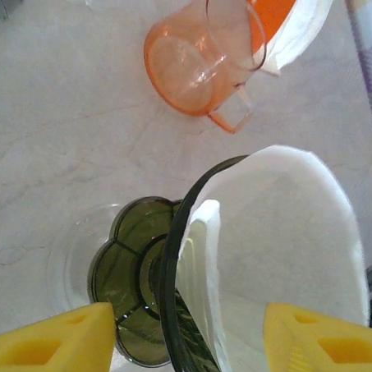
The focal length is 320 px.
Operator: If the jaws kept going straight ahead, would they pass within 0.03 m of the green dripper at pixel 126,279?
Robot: No
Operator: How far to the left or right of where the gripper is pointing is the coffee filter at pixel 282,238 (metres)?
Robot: Right 0.044 m
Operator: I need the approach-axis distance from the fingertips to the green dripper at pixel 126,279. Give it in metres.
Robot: 0.064 m
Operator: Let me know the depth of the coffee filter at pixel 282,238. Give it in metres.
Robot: 0.151 m
